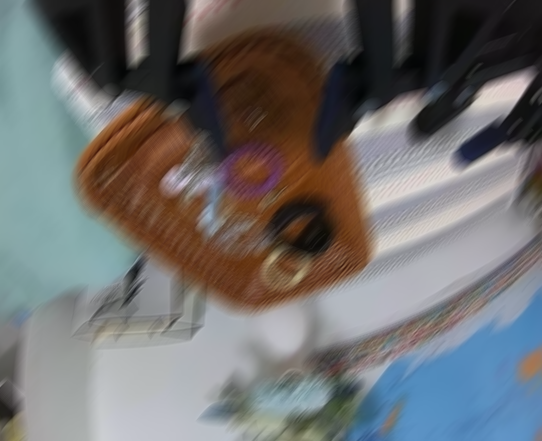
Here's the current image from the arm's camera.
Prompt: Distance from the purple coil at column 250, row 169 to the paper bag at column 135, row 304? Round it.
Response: 0.40 m

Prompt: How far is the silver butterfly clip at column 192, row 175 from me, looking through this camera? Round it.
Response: 0.19 m

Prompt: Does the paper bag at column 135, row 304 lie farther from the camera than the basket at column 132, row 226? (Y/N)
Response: Y

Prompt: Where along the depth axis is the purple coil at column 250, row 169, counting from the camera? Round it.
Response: 0.21 m

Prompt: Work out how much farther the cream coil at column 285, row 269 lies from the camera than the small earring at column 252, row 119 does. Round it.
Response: 0.14 m

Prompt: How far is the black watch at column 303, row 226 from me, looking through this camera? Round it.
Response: 0.28 m

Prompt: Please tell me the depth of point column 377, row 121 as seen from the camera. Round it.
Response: 0.21 m

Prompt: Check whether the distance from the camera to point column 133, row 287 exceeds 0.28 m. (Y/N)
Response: Y

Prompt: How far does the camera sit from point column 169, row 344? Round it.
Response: 0.45 m

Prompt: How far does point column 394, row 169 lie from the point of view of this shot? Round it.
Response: 0.26 m

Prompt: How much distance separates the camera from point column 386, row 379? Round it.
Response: 0.31 m

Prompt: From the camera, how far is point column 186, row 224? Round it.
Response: 0.23 m

